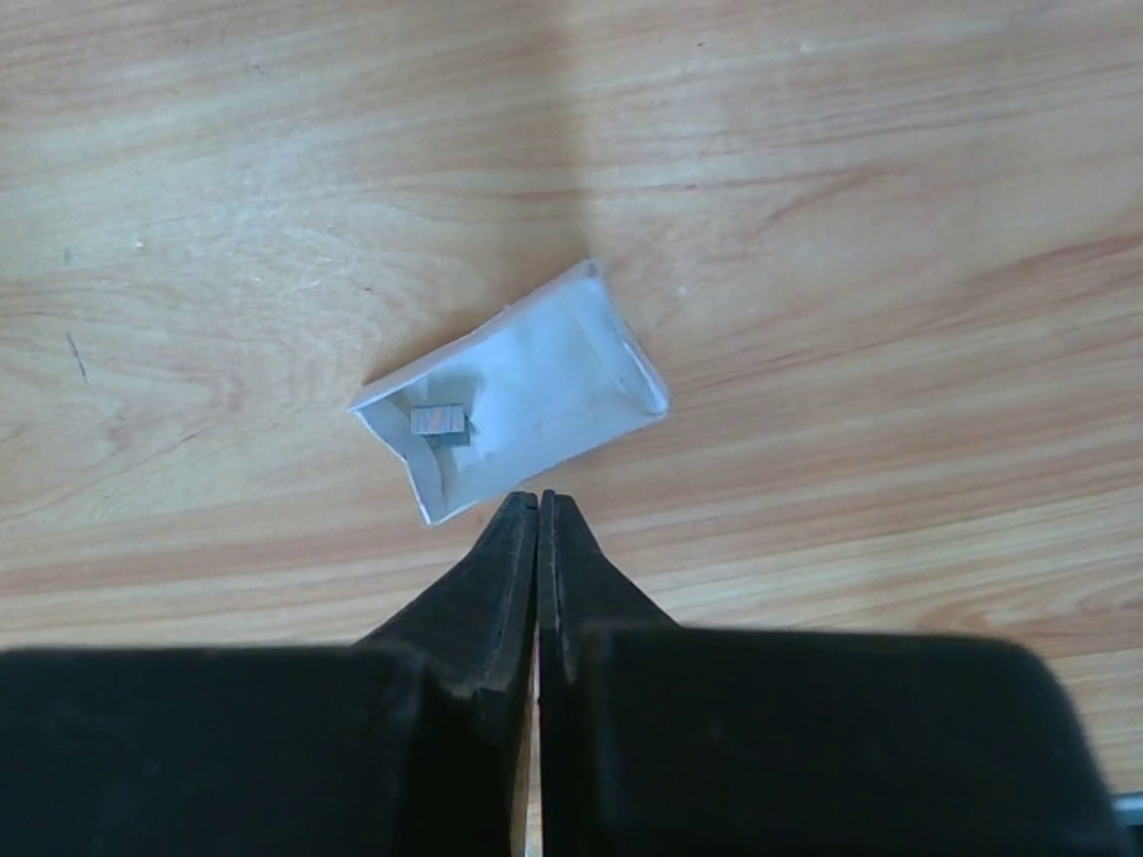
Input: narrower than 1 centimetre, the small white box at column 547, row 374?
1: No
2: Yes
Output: 1
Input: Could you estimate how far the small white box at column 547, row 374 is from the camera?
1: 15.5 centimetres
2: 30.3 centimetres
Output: 1
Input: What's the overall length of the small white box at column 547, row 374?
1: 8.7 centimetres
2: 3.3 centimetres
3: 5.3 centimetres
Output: 3
